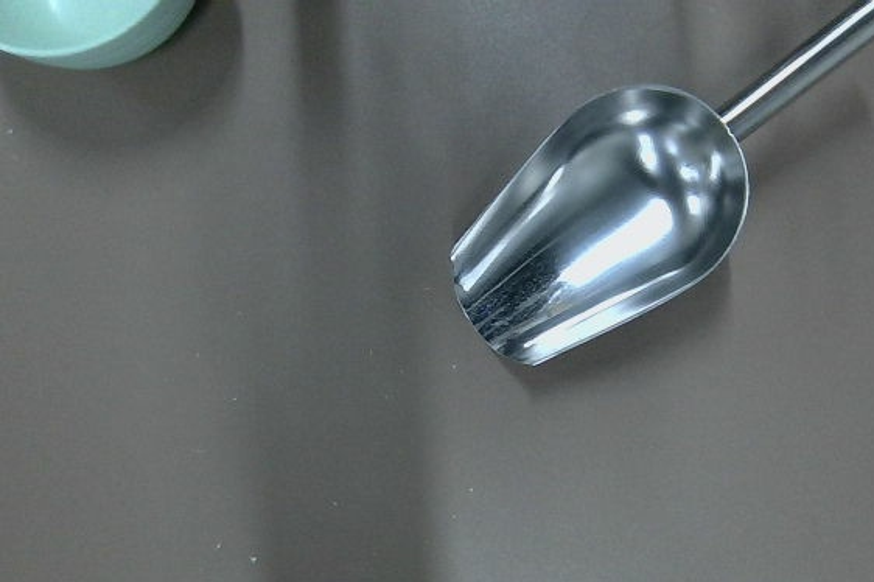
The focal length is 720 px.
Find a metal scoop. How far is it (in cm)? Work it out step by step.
Location: (608, 220)
Edge pixels: (617, 90), (744, 218)
Size in pixels = sqrt((744 - 617)^2 + (218 - 90)^2) = 180 px
Actual size: about 8.4 cm
Distance from the camera = focal length * actual size / size in pixels = 720 * 8.4 / 180 = 33.6 cm
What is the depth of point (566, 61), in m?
0.376
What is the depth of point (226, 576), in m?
0.376
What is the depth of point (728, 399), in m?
0.368
